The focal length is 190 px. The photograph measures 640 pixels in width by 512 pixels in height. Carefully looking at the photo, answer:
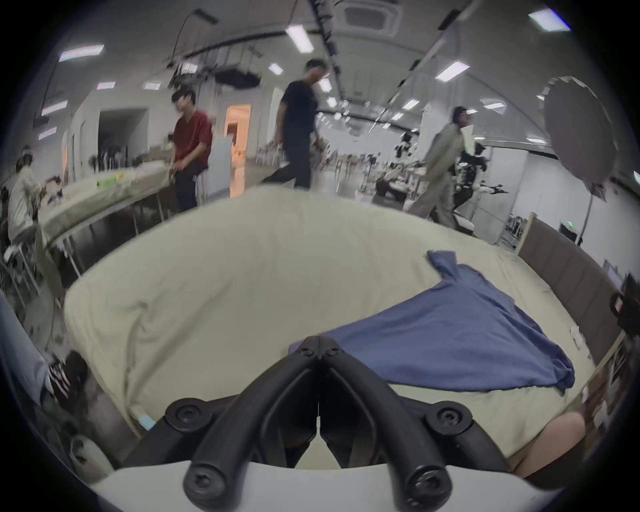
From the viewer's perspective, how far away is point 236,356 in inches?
7.82

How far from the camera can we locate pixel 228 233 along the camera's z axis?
1.538 feet

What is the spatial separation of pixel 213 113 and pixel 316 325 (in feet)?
27.861

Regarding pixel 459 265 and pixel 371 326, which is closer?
pixel 371 326

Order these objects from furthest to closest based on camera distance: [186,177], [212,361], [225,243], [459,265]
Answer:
[186,177] > [459,265] > [225,243] > [212,361]

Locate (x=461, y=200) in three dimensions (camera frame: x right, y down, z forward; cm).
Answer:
(206.7, -82.5, 218.5)

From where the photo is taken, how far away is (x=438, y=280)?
437mm

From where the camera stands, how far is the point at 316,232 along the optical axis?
0.557 metres

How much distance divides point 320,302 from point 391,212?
83.9cm

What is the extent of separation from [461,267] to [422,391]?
0.506m

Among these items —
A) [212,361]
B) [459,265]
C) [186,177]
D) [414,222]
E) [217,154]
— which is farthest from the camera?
[217,154]

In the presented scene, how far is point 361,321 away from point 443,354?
0.510ft

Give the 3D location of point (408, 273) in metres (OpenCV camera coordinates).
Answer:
(0.221, 0.041, 0.442)

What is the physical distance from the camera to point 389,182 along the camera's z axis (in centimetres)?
372.5

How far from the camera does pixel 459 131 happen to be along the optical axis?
1.466m

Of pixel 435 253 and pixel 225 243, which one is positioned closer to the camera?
pixel 225 243

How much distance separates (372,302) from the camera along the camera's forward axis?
0.330 m

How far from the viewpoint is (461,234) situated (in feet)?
3.260

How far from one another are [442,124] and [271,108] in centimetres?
593.9

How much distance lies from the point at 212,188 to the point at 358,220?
89.88 inches

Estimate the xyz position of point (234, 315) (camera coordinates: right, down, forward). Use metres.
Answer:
(-0.125, 0.086, 0.252)

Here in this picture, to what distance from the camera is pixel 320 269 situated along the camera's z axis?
0.394 meters

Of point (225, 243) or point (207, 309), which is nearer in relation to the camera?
point (207, 309)
